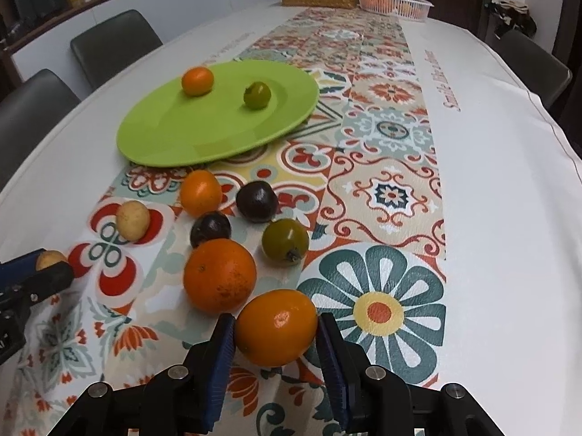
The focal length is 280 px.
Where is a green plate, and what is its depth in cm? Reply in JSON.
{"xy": [171, 129], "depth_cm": 26.2}
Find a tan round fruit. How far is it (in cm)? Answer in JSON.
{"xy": [133, 214], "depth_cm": 17.8}
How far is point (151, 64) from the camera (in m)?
0.448
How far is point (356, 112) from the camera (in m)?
0.257
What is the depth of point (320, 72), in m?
0.321
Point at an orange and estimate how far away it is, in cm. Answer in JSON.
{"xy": [275, 328], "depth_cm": 10.7}
